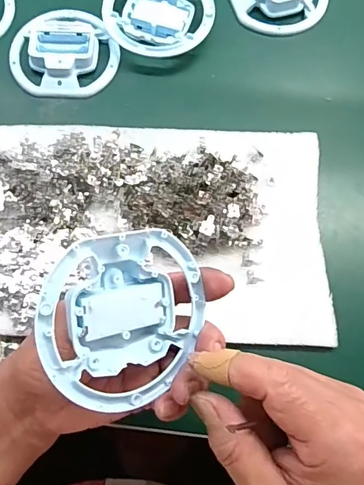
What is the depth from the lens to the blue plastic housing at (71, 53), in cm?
43.0
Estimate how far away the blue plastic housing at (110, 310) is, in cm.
26.2
